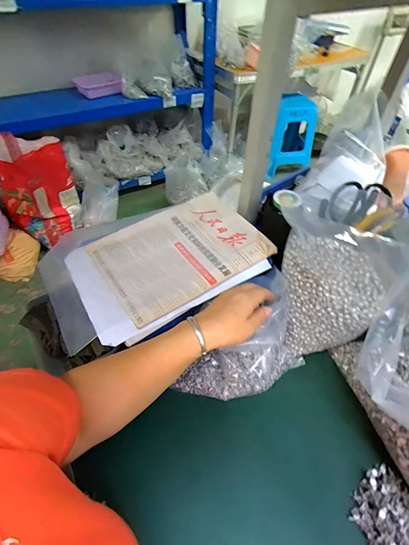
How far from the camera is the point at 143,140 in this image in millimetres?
1870

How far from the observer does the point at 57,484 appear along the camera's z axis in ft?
0.712

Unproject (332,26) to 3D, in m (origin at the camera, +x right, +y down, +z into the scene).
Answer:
(0.817, -1.562, 1.828)

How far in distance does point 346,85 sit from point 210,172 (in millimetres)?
1229

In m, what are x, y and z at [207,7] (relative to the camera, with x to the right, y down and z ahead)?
(0.014, -1.288, 1.396)

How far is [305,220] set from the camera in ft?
1.626

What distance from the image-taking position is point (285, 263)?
17.76 inches

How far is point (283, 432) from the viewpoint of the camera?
414mm

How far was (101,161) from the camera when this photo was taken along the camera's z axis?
5.992 feet

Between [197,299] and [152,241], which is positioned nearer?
[197,299]

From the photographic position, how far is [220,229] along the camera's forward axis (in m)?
0.527

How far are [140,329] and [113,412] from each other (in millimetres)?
107

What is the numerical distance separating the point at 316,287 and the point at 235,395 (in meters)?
0.196

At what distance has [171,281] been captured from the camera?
1.480ft

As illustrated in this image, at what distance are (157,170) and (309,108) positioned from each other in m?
1.073

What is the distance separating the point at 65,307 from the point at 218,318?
0.836ft

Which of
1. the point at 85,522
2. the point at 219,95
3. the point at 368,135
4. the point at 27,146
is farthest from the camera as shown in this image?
the point at 27,146

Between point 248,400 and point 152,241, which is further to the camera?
point 152,241

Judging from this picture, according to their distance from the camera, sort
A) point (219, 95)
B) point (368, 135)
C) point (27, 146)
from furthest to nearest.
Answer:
1. point (27, 146)
2. point (219, 95)
3. point (368, 135)

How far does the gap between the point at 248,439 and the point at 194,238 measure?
12.88 inches

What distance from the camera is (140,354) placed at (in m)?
0.349

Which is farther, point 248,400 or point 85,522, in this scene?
point 248,400

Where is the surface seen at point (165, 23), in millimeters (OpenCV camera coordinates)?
(-192, -1227, 1415)
